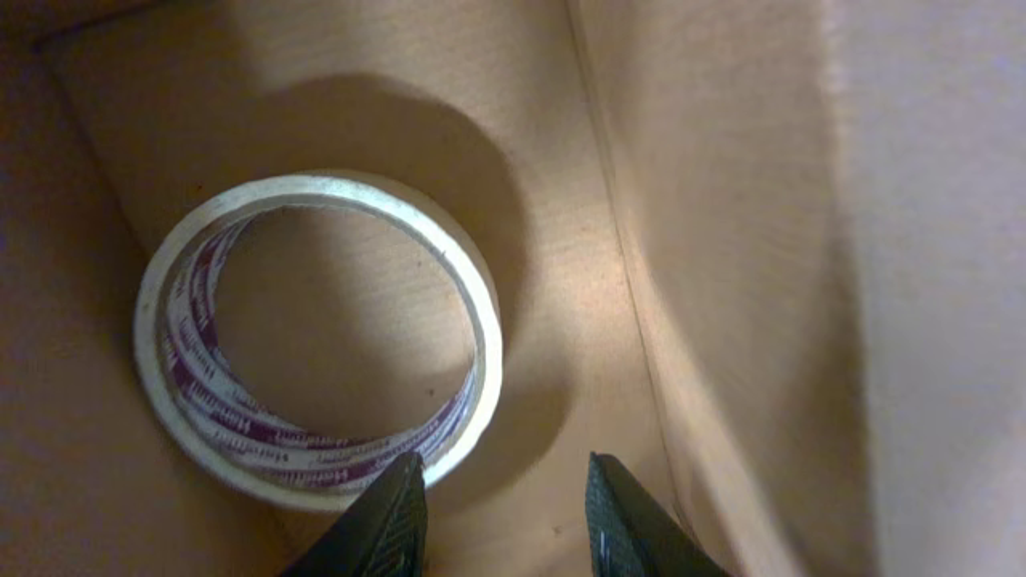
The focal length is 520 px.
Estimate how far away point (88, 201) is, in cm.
13.2
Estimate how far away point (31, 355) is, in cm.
10.7
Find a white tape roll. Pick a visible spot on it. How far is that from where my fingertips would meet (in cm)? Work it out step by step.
Where the fingertips would meet: pixel (507, 477), depth: about 9.5 cm
White tape roll: pixel (305, 470), depth: about 14.8 cm
Ahead = object depth - fingertip depth = 14.8 - 9.5 = 5.3 cm
Right of the fingertips: about -5.8 cm
Down from the fingertips: about 1.8 cm
Distance = sqrt(ahead^2 + right^2 + down^2) = sqrt(5.3^2 + (-5.8)^2 + 1.8^2) = 8.1 cm
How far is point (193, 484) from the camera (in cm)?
13.9
